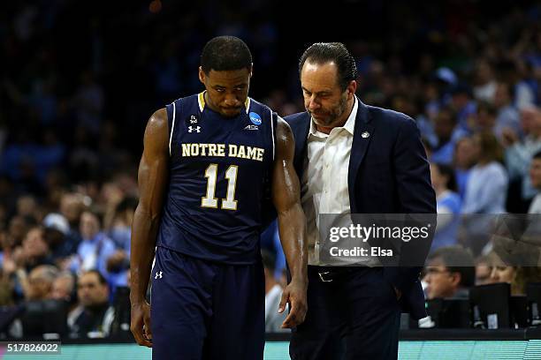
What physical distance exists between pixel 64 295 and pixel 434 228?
7.39 m

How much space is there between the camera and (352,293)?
973 centimetres

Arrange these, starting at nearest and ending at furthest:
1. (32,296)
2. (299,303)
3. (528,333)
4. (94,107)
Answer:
(299,303)
(528,333)
(32,296)
(94,107)

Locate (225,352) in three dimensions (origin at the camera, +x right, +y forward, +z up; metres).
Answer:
(-0.20, 9.27, -0.76)

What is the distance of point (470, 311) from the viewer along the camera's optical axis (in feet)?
40.1

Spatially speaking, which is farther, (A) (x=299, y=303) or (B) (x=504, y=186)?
(B) (x=504, y=186)

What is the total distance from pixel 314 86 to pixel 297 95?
1903cm

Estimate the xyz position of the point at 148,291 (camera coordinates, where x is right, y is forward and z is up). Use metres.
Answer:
(-0.74, 12.85, -0.68)

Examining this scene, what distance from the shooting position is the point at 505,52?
83.1 ft

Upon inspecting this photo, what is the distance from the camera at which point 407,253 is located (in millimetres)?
9898

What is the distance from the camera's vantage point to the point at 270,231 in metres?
19.9

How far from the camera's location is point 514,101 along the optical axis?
22.5 metres

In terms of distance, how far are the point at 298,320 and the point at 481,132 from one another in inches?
400

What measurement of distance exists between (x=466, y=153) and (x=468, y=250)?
6.75 meters

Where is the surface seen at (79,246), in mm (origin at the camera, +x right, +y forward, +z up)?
(-1932, 21250, -674)

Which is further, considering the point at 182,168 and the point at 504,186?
the point at 504,186

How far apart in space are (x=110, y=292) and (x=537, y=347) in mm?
6705

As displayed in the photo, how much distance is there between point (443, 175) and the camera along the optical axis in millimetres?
17719

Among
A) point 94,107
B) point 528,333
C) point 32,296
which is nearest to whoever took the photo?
point 528,333

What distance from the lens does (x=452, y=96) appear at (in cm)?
2352

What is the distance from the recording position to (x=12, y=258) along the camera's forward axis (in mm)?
21641

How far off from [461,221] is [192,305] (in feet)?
12.4

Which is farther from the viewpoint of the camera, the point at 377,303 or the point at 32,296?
the point at 32,296
